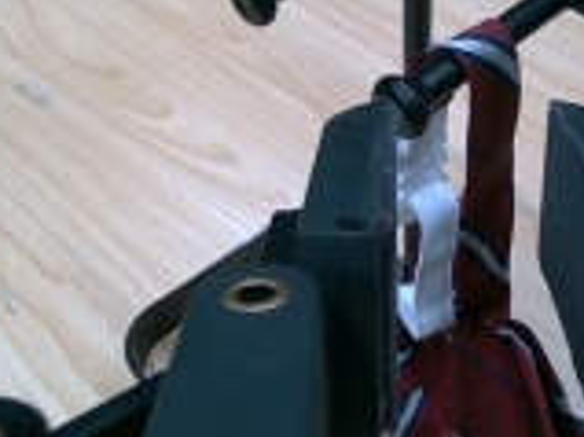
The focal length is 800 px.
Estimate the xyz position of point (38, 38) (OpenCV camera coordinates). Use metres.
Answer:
(-0.139, -0.101, 0.460)

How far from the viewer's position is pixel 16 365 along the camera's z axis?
1.090 ft

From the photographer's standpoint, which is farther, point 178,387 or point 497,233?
point 497,233

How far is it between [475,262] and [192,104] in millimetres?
256

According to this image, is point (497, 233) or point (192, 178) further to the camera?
point (192, 178)

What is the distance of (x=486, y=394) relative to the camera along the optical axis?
0.188 m

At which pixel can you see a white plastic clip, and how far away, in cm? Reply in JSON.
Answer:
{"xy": [424, 229], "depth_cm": 18.1}

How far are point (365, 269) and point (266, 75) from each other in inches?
14.23

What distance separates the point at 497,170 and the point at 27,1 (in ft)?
1.280

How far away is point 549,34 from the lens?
0.435 metres

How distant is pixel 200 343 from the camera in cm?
6.7

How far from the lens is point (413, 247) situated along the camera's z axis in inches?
7.40

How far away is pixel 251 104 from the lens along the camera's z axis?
0.415 metres

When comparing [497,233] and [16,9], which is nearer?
[497,233]

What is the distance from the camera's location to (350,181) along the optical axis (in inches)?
3.32

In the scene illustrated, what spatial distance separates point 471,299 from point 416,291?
0.015 meters

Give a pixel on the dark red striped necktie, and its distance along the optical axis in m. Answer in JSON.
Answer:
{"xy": [475, 380], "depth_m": 0.193}

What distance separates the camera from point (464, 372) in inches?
7.79

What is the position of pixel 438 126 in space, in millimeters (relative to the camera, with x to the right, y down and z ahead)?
(32, -20, 170)
